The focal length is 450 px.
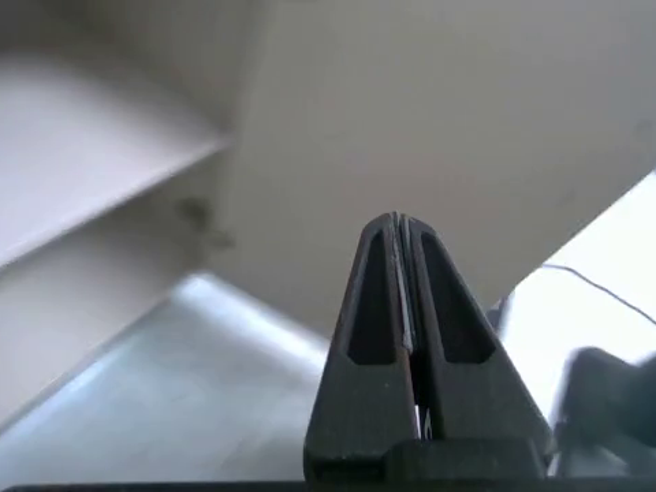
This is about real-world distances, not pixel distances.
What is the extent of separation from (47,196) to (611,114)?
0.516 meters

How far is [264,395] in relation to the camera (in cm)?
80.1

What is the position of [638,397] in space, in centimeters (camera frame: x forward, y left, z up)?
(39.1, -29.2, -14.2)

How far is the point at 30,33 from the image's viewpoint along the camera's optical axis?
1.830 ft

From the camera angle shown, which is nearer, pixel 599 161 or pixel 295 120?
pixel 599 161

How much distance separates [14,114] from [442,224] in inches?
18.19

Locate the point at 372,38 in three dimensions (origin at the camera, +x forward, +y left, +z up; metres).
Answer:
(0.409, -0.042, 0.190)

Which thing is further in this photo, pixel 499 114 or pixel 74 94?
pixel 74 94

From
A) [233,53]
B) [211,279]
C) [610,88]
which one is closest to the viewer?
[610,88]

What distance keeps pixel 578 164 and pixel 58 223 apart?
0.484m

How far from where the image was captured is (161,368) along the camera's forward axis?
766 mm

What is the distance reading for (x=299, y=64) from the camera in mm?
449

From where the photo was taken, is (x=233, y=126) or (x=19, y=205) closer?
(x=19, y=205)

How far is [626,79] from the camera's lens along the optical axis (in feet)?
1.145

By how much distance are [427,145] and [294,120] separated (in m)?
0.146

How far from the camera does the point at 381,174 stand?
49.5 cm

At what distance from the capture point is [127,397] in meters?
0.722

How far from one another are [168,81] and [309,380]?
558mm

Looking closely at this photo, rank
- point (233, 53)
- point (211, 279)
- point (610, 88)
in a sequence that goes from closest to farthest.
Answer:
point (610, 88), point (233, 53), point (211, 279)

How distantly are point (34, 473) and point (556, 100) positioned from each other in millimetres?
779

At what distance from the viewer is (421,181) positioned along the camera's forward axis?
18.99 inches

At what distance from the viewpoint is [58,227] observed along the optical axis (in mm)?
422

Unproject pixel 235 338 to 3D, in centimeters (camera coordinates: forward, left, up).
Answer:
(84.4, 16.8, -17.1)
